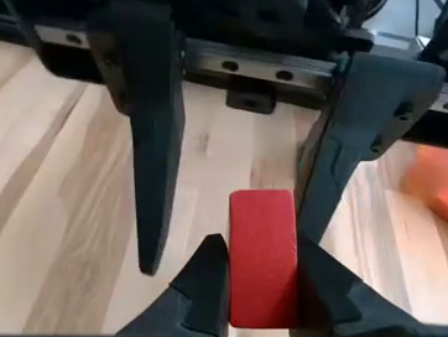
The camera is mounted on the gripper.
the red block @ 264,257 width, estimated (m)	0.014
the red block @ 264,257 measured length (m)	0.029
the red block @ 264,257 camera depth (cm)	8.6
